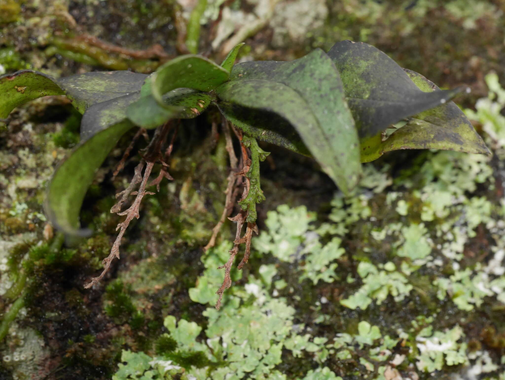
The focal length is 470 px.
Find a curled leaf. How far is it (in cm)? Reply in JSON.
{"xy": [379, 87], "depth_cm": 9.7}
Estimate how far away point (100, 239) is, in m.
0.131
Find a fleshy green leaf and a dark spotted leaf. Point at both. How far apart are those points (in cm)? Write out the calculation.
Fleshy green leaf: at (86, 160), depth ≈ 8.5 cm
Dark spotted leaf: at (321, 104), depth ≈ 9.0 cm
Difference in the image plane ≈ 4.5 cm
Depth difference = 9.0 - 8.5 = 0.5 cm
Straight-line distance = √(difference in the image plane² + depth difference²) = √(4.5² + 0.5²) = 4.5 cm
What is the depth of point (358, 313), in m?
0.139
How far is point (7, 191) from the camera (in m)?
0.131
